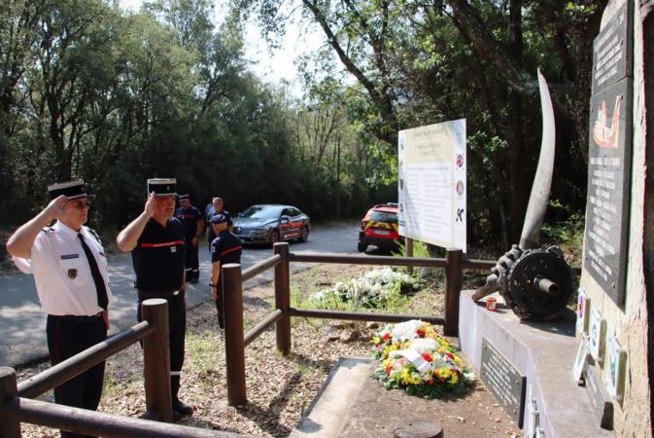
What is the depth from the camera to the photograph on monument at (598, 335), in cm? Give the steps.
Edge pixels: (597, 310), (597, 362)
True size across the line of sight ≈ 26.4 cm
Apparent size = 362 − 310 = 52 px
Focal length ≈ 540 px
Depth = focal length × true size ÷ apparent size = 540 × 26.4 ÷ 52 = 274.2 cm
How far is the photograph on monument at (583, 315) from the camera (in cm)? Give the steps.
Edge pixels: (582, 290), (581, 336)
True size across the line of sight ≈ 27.3 cm
Apparent size = √((582 − 581)² + (336 − 290)²) = 46 px
Depth = focal length × true size ÷ apparent size = 540 × 27.3 ÷ 46 = 320.5 cm
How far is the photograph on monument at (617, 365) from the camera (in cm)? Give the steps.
Edge pixels: (616, 338), (613, 398)
True size across the line of sight ≈ 26.3 cm
Apparent size = √((616 − 613)² + (398 − 338)²) = 60 px
Depth = focal length × true size ÷ apparent size = 540 × 26.3 ÷ 60 = 236.7 cm
